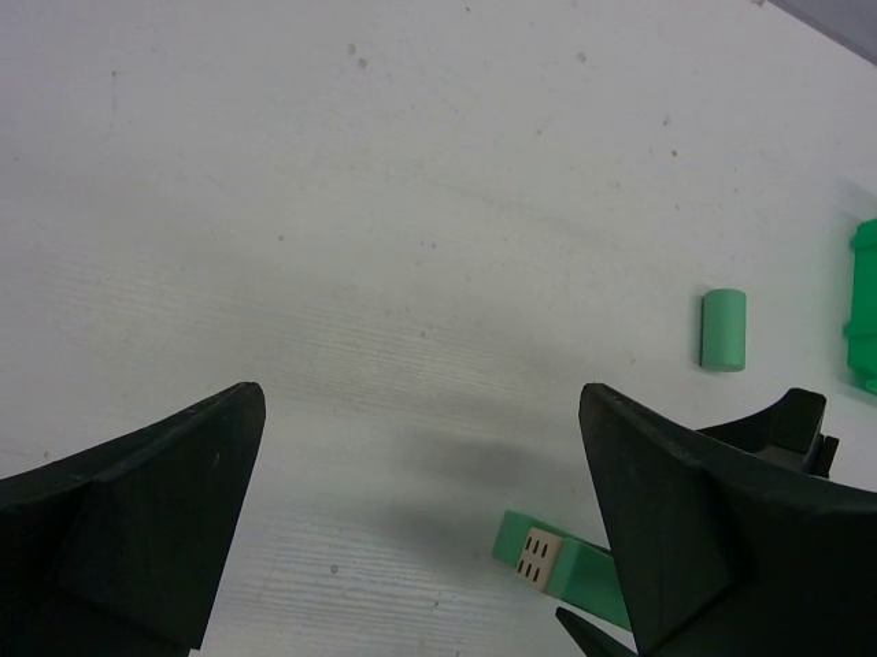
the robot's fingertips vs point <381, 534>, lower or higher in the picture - higher
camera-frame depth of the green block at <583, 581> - 26.4 centimetres
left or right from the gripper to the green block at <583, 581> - right
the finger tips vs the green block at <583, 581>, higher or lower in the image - higher
